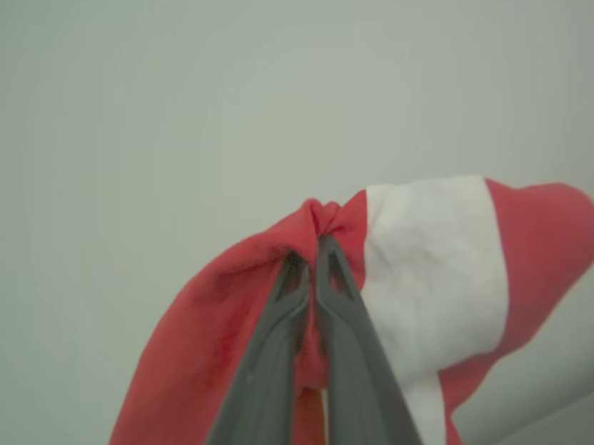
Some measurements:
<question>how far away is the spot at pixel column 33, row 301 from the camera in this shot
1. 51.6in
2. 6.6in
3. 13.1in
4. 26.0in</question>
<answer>3.</answer>
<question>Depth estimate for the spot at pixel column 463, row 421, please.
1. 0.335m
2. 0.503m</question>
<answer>2.</answer>
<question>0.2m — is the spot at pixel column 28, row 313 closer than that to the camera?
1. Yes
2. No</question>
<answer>2.</answer>
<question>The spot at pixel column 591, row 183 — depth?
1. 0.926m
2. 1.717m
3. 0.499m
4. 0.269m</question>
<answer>3.</answer>
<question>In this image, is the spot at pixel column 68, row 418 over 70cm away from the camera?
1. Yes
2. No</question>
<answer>2.</answer>
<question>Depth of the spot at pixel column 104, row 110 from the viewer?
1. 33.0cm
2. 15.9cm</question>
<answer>1.</answer>
